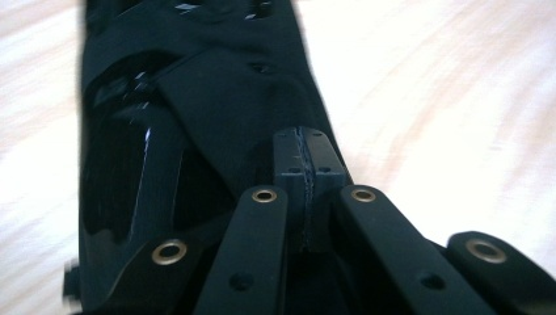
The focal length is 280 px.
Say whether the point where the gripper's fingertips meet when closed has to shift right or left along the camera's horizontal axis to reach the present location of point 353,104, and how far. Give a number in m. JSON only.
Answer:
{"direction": "right", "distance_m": 0.024}

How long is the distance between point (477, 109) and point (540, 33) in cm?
7.3

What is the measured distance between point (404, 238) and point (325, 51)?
0.341 ft

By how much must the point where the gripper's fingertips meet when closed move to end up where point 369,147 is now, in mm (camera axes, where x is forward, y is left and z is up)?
(9, -29, 11)

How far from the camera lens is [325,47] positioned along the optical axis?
13.9 cm

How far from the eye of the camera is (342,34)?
14.3cm

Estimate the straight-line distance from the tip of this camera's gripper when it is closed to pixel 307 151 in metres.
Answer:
0.02

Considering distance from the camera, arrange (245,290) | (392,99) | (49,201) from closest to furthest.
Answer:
(245,290) < (49,201) < (392,99)

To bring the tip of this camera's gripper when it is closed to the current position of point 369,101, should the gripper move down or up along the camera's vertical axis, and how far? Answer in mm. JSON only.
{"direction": "up", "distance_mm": 32}

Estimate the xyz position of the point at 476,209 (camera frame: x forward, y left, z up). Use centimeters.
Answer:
(11.6, -8.2, -2.2)

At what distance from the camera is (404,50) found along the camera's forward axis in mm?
144

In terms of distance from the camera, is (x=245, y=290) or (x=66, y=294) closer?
(x=245, y=290)

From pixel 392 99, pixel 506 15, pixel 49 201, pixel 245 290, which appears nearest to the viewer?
pixel 245 290

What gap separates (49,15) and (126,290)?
14.9 centimetres

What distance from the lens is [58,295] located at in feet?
0.29

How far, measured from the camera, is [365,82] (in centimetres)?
13.4

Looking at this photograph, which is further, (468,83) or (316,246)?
(468,83)

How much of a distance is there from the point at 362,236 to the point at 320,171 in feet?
0.09

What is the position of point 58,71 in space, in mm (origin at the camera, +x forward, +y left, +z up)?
(124, 96, 38)

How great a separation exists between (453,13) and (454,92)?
0.06 m

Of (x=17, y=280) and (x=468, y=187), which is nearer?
(x=17, y=280)

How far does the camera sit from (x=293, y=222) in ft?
0.28

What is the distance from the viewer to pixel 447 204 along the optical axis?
0.378ft

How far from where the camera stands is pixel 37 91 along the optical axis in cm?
11.9

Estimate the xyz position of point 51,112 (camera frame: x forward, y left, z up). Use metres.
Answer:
(0.116, 0.093, 0.018)

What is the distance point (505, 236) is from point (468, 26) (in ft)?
0.37

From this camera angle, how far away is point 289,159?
3.52 inches
